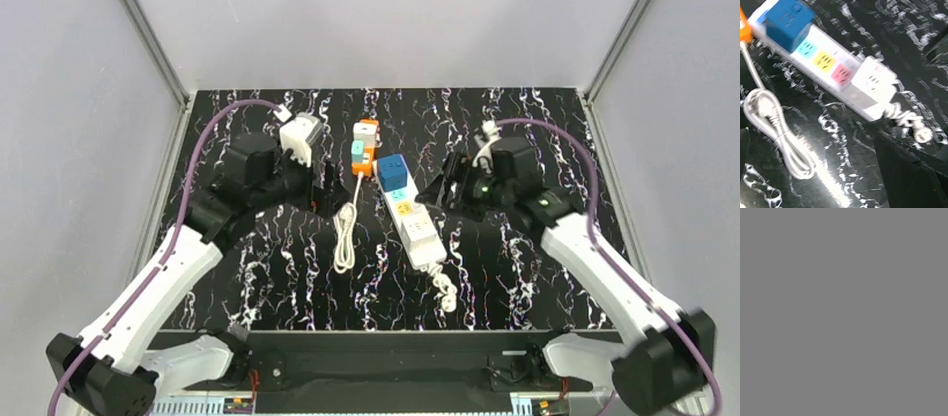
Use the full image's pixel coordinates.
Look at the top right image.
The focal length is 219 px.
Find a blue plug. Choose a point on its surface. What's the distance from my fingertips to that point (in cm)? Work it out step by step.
Where the fingertips would meet: at (811, 136), depth ≈ 14.9 cm
Blue plug: at (790, 19), depth ≈ 34.0 cm
Forward = object depth - fingertip depth = 34.0 - 14.9 = 19.1 cm
Right of the fingertips ≈ -3.6 cm
Down from the fingertips ≈ -15.9 cm
Distance = √(forward² + right² + down²) = √(19.1² + (-3.6)² + (-15.9)²) = 25.1 cm
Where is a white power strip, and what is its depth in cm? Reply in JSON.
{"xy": [827, 64], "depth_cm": 40.4}
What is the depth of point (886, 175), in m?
0.127
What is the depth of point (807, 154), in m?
0.369
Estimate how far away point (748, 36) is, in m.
0.393
